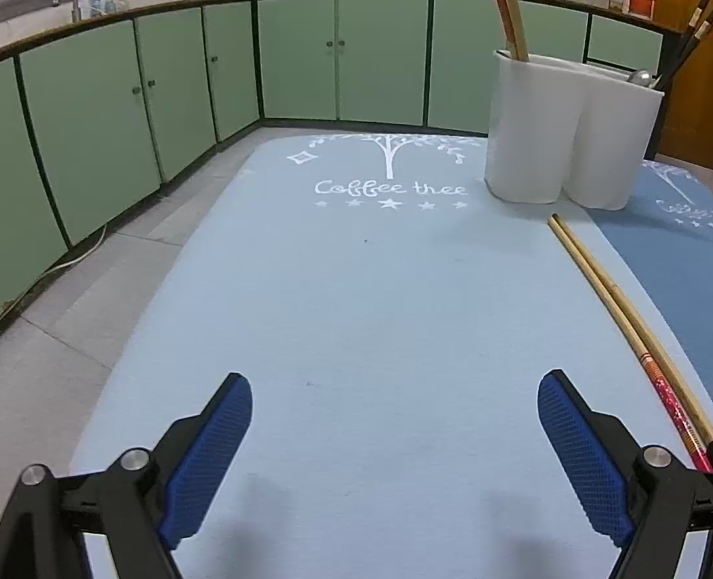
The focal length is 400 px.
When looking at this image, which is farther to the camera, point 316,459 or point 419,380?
point 419,380

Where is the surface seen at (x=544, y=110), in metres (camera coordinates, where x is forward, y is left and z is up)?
(0.261, -0.143, 0.137)

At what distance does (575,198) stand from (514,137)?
92 millimetres

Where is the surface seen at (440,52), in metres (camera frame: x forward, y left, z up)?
(1.604, -0.373, 1.102)

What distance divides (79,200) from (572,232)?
4.696 feet

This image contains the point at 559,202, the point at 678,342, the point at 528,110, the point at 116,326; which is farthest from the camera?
the point at 116,326

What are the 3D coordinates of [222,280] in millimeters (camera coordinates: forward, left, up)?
(250, 87, 5)

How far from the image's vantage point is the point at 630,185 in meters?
0.298

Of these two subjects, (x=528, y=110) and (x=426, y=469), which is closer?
(x=426, y=469)

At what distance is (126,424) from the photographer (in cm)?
16.7

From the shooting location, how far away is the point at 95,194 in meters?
1.176

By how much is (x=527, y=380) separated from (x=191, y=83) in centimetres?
178.2

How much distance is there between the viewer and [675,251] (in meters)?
0.260

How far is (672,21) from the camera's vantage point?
136.8 centimetres

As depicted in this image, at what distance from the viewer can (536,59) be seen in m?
0.287

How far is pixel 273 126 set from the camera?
2138mm

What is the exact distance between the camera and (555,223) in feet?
0.940

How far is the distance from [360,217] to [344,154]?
129 mm

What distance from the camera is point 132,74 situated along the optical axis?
1.140 m

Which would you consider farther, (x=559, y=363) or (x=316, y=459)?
(x=559, y=363)

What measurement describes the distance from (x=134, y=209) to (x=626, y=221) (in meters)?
1.648

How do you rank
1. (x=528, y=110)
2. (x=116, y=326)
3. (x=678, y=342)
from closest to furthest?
(x=678, y=342)
(x=528, y=110)
(x=116, y=326)

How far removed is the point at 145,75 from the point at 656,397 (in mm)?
1647
